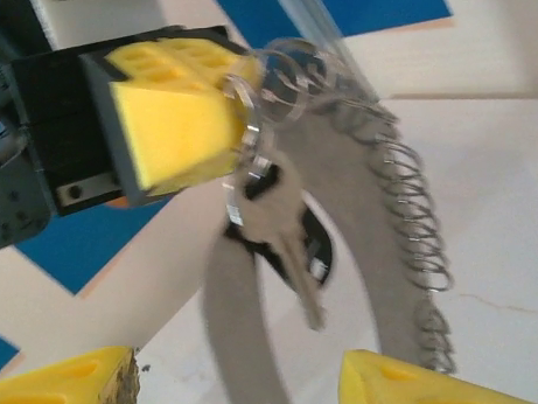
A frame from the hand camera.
1. Find the distance between the key and the camera. Roughly is fine. Tell me briefly.
It's roughly 5 inches from the lens.
2. hand lined up w/ the key to within 1.5 inches?
Yes
